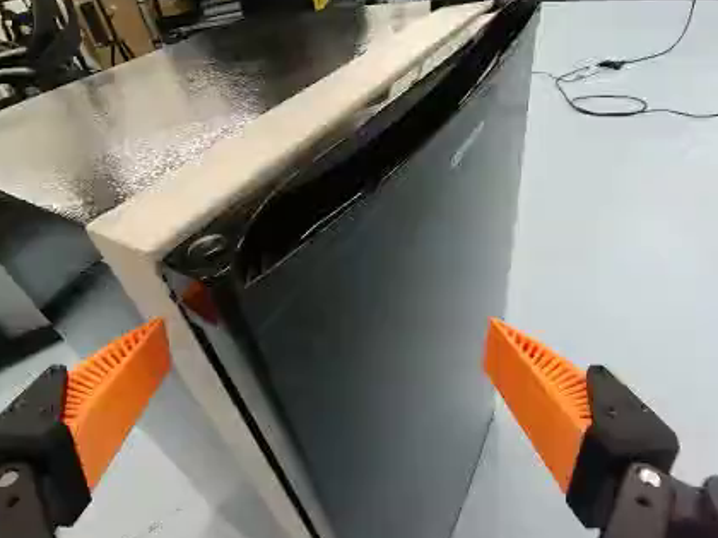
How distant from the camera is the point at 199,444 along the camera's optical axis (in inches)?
15.30

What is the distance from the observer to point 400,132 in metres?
0.245

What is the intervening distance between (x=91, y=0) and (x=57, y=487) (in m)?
4.956

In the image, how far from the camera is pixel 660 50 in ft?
7.918

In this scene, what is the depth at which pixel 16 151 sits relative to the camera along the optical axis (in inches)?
10.69

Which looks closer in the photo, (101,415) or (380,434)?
(101,415)

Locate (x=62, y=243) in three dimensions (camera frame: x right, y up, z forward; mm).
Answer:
(-164, 14, 213)

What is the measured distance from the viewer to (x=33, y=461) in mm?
107

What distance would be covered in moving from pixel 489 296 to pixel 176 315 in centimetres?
44.6

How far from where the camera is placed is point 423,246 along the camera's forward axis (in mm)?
292

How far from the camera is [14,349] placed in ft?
3.814

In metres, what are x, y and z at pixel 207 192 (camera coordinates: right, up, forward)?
(-0.069, 0.035, 0.179)

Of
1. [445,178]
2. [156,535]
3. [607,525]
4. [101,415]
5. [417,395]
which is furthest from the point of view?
[156,535]

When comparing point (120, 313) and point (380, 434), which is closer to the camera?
point (120, 313)

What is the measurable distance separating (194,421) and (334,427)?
0.141 metres

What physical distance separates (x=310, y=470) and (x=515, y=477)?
0.705 m

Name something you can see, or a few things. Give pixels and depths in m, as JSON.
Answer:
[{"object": "door", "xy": [399, 306], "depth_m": 0.284}]

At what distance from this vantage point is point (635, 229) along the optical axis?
129.4 centimetres
